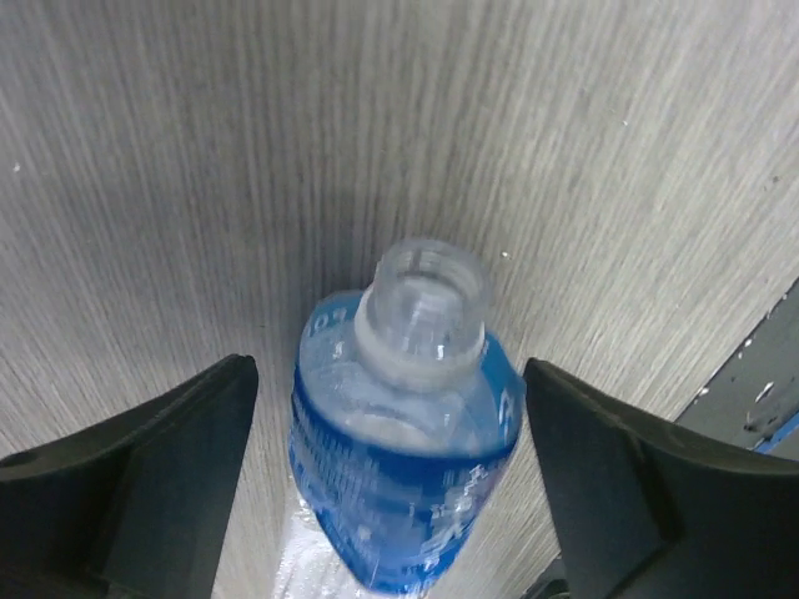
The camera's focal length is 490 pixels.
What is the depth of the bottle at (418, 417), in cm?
13.2
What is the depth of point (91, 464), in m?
0.071
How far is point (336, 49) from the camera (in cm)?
10.2
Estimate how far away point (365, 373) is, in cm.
12.3
